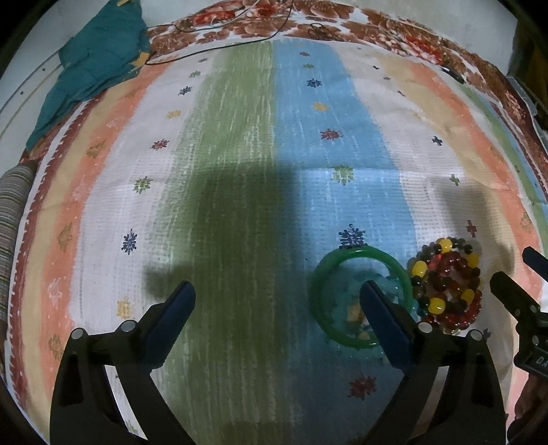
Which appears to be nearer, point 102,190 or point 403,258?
point 403,258

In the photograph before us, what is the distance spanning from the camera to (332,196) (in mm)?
170

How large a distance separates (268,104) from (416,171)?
7.27 inches

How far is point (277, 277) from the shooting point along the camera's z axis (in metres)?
0.145

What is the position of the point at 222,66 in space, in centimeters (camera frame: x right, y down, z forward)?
(-9.3, -27.2, 27.4)

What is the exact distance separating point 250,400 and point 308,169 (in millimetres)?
190

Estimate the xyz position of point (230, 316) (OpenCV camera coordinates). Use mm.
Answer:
(-32, 62, 132)

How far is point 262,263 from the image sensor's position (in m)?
0.149

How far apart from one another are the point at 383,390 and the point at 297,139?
236mm

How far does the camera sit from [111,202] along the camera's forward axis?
16.8 cm

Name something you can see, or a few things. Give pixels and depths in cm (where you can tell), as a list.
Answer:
- green bangle [359, 297]
- striped cloth [239, 171]: 18.2 cm
- pale blue bead bracelet [394, 287]

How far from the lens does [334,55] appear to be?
296 mm

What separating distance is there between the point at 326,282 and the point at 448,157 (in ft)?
0.723

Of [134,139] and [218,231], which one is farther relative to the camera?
[134,139]

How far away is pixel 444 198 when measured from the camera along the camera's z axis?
16.4 cm

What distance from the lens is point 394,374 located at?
0.111m

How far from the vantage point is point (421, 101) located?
0.242 m
